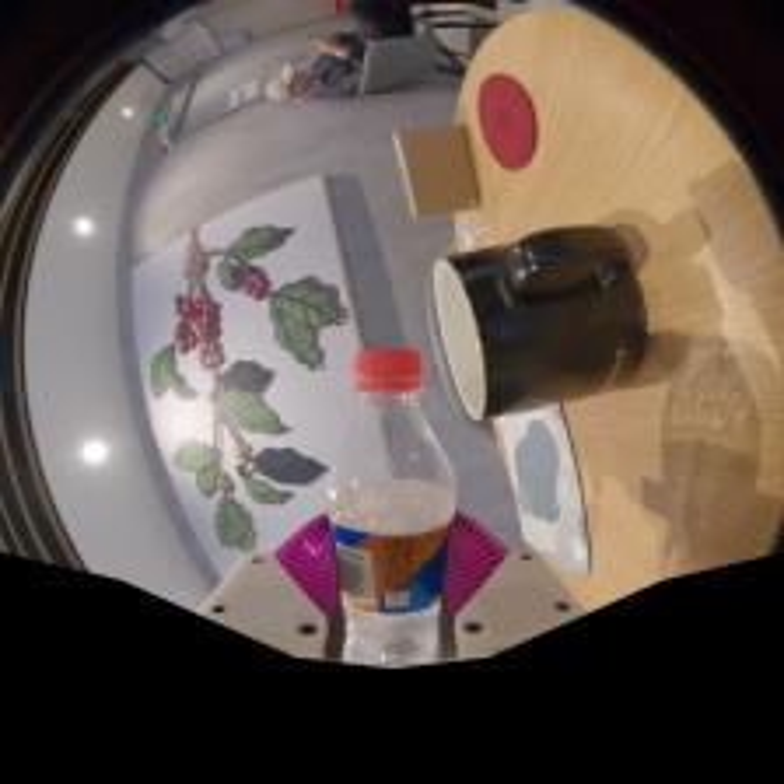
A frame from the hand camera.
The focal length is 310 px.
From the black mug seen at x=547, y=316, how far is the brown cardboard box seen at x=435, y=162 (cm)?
24.3
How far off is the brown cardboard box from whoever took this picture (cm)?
24.8
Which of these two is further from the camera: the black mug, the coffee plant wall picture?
coffee plant wall picture
